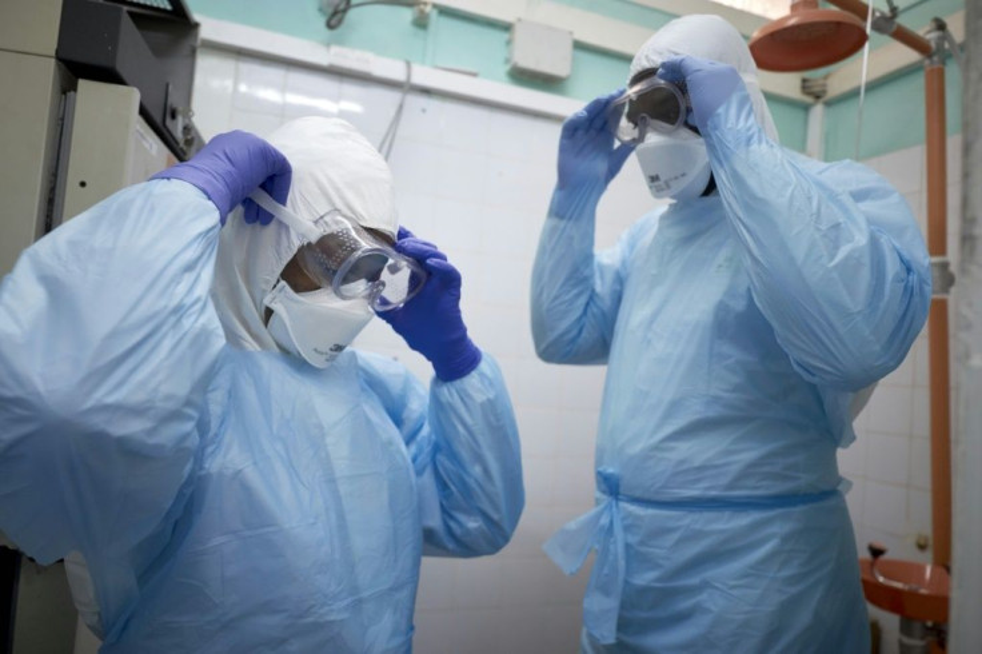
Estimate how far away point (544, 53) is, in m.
2.148
